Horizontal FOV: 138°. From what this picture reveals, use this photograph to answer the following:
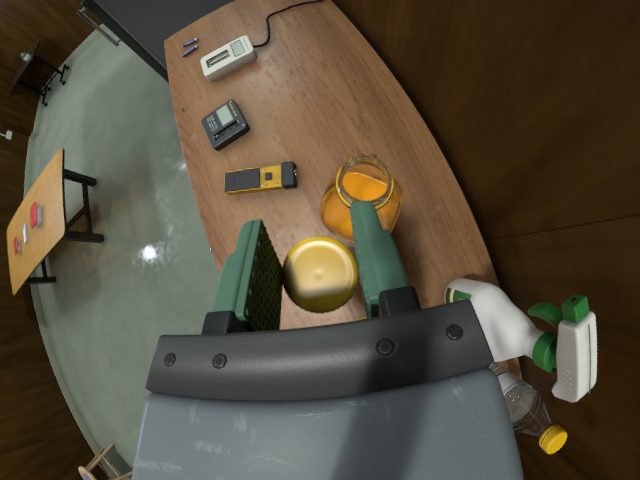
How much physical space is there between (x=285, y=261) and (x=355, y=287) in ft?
0.123

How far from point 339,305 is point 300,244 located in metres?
0.036

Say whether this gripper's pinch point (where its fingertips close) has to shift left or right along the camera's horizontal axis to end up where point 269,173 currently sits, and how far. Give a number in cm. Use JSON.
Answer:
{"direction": "left", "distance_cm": 7.5}

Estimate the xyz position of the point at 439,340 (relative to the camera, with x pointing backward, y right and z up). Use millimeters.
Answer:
(-57, 29, -24)

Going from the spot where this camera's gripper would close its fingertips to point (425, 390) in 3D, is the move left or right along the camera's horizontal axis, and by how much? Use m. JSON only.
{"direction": "right", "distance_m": 0.026}

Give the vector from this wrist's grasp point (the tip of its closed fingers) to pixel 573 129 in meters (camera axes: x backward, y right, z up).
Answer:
(-0.006, 0.217, 0.093)

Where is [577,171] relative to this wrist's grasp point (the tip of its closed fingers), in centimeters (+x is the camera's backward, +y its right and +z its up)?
(-2.1, 23.2, 6.1)

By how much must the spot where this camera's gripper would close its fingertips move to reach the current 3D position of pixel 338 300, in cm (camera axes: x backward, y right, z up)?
(0.3, 1.2, -2.9)

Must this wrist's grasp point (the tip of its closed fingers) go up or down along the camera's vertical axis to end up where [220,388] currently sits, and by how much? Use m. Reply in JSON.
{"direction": "down", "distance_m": 0.037}

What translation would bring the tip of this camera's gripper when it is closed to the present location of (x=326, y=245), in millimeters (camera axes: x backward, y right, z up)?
(-2, 7, -3)

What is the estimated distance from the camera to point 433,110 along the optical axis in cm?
37.0

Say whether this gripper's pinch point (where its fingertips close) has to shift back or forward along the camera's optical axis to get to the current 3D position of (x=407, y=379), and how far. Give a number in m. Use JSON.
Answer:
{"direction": "back", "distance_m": 0.080}

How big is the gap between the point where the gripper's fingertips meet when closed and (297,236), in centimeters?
27.9

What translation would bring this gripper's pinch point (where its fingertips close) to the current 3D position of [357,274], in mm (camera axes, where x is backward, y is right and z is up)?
(2, 22, -17)

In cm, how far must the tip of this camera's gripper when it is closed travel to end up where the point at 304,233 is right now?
27.7

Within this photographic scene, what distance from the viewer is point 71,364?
4.618ft

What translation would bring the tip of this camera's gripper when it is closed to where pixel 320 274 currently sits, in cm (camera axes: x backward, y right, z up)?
(0.0, 0.4, -1.7)

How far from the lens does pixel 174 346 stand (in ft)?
0.223

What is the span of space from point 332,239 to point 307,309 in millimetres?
37

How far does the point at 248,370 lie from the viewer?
60 millimetres
